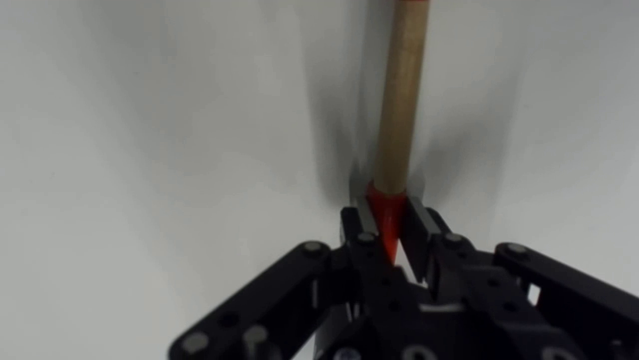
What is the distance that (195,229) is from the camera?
7.84 inches

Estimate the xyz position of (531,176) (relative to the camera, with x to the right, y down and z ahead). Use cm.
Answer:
(9.5, -0.2, 16.3)

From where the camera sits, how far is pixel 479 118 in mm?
152

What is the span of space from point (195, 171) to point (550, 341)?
6.09 inches

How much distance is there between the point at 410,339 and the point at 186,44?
0.14 meters

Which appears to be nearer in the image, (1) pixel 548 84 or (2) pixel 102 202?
(1) pixel 548 84

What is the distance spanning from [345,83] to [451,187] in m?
0.07

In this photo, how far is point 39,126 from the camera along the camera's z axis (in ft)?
0.58

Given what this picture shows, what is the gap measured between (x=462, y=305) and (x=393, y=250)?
64 millimetres

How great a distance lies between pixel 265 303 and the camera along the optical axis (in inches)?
3.74

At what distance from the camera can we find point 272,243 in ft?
0.65

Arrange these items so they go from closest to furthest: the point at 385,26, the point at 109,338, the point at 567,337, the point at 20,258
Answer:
the point at 567,337 < the point at 385,26 < the point at 20,258 < the point at 109,338

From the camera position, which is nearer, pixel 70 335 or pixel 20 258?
pixel 20 258

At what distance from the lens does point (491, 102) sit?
5.84 inches

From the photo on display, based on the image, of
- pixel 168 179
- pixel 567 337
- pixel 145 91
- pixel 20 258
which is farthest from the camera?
pixel 20 258

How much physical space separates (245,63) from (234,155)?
1.72 inches

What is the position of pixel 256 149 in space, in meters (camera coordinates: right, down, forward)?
(-0.029, -0.014, 0.170)

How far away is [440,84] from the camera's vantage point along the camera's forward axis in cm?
14.7

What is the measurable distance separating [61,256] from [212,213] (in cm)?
10.8

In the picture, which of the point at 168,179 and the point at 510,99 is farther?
the point at 168,179

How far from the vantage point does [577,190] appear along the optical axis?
165 millimetres

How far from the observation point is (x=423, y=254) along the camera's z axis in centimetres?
13.9

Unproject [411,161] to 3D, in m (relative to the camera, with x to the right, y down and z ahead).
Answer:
(0.042, -0.008, 0.165)
